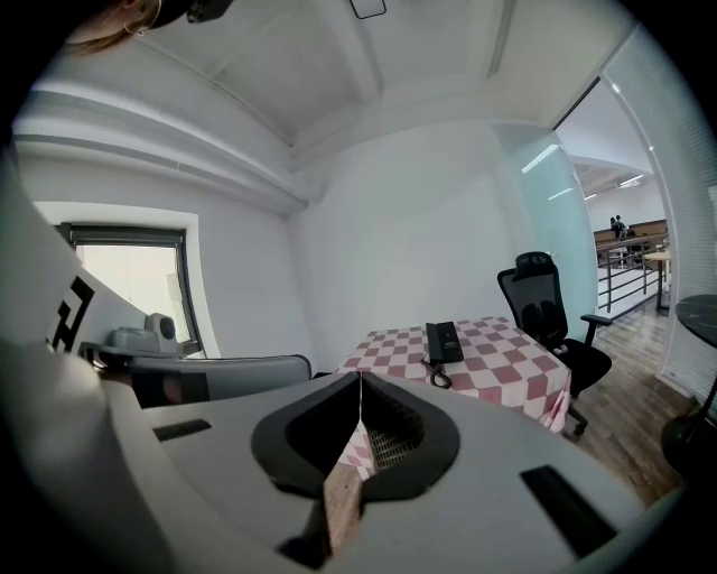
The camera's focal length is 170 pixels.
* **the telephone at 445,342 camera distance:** 578 millimeters.
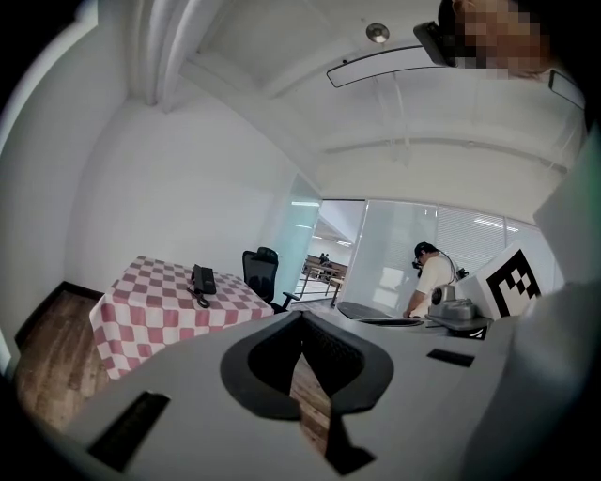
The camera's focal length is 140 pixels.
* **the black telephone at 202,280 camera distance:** 668 millimeters.
